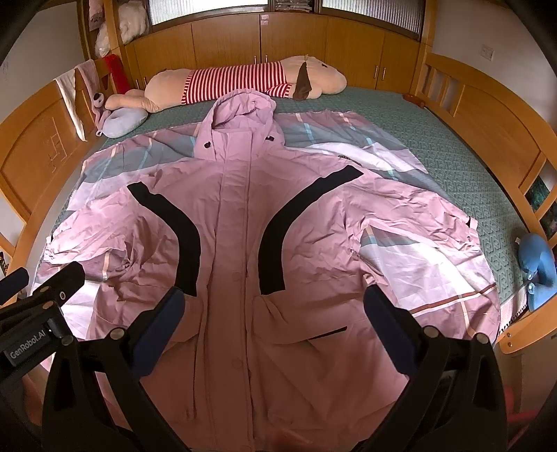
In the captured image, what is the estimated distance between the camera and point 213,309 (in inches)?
12.36

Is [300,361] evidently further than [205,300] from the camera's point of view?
No

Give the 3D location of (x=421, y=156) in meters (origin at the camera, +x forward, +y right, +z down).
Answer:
(0.628, 0.541, -0.259)

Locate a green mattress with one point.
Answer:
[452,146]

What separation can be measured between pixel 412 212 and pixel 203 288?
1.537 ft

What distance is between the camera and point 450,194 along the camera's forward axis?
505mm

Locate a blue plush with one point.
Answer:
(537,264)

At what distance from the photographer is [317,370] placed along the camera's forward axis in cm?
23.4

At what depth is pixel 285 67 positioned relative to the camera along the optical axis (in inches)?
32.85

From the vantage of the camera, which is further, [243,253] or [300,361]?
[243,253]

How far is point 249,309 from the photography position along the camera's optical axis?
313mm

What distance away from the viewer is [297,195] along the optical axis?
461mm

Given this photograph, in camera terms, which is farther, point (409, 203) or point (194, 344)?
point (409, 203)

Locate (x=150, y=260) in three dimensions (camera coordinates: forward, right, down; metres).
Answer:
(0.360, -0.240, 0.067)

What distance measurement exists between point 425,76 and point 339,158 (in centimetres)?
122.7

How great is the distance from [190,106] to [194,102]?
0.133 ft

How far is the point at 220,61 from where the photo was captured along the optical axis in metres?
0.932

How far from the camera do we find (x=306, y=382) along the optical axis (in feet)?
0.749

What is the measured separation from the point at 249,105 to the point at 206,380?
78.1 centimetres

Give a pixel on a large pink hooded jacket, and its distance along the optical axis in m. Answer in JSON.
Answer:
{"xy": [236, 222], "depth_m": 0.431}
